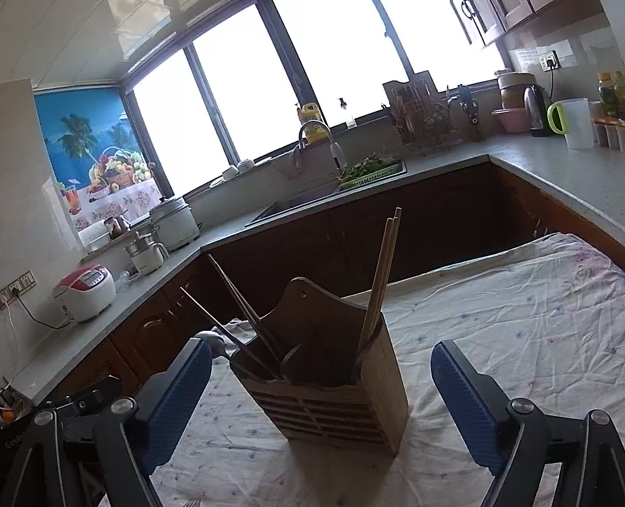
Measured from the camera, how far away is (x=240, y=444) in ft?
1.122

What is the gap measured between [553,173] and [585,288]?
0.440 m

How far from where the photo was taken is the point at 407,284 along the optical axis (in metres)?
0.525

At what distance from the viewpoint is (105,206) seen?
66.60 inches

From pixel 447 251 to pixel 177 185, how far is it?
2.042 metres

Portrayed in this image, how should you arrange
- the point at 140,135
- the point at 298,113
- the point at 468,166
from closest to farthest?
the point at 468,166, the point at 298,113, the point at 140,135

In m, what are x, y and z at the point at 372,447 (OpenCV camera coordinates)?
(0.059, 0.194, 0.263)

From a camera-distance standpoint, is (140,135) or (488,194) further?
(140,135)

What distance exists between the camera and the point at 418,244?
1.260 meters

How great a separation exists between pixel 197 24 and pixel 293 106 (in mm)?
1016

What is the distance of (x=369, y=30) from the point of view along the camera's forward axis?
1.533 m

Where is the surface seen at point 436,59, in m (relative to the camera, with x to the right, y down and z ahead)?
(0.739, -1.175, 1.499)

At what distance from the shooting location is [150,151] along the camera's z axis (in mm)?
2156

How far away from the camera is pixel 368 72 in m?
1.646

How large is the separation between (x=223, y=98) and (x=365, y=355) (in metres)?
2.186

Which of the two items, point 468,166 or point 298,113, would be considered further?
point 298,113

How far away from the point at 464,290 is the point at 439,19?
6.006 feet

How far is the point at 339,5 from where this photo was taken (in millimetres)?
1498

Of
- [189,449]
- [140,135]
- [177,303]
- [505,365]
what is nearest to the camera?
[505,365]

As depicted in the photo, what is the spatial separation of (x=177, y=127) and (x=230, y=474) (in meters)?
2.370

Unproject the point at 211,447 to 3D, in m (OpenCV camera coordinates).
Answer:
(-0.139, 0.266, 0.349)

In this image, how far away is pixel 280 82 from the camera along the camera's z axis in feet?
5.945

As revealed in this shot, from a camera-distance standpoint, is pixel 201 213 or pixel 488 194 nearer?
pixel 488 194
